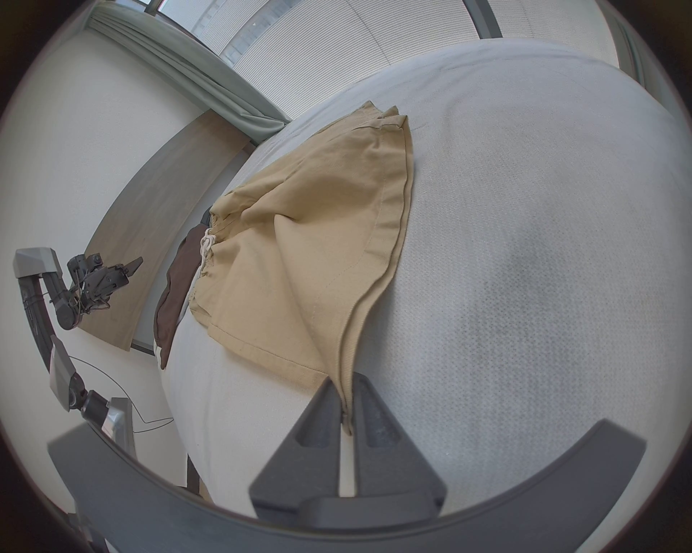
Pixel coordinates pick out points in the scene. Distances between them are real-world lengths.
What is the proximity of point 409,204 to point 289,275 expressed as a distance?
0.311 ft

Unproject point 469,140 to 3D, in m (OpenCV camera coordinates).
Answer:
(0.101, -0.111, 0.112)

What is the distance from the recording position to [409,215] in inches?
4.62

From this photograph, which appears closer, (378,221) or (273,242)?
(378,221)

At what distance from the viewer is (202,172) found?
844mm

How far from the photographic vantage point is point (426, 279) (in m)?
0.092

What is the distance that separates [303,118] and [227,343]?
990 mm

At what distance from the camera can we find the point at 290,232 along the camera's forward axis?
151 mm

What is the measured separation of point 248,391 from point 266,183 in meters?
0.238

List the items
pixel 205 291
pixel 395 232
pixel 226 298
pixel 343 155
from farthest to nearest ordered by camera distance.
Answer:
1. pixel 205 291
2. pixel 226 298
3. pixel 343 155
4. pixel 395 232

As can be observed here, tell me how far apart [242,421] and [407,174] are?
0.787ft

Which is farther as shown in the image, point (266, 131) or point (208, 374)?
point (266, 131)

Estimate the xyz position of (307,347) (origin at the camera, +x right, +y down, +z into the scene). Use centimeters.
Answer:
(-2.3, 4.4, 11.1)

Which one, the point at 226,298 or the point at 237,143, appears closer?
the point at 226,298

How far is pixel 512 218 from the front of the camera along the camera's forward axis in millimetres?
75

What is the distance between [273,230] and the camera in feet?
0.661

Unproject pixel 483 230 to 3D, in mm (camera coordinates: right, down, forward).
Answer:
(73, -25, 83)

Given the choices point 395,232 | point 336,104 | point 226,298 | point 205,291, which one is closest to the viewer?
point 395,232

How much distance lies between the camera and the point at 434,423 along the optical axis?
0.061 m

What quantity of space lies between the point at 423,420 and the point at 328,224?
14.5 cm

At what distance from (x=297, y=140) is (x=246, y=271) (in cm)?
47.2

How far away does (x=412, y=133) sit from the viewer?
158 mm

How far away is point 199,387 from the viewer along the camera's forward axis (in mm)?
185
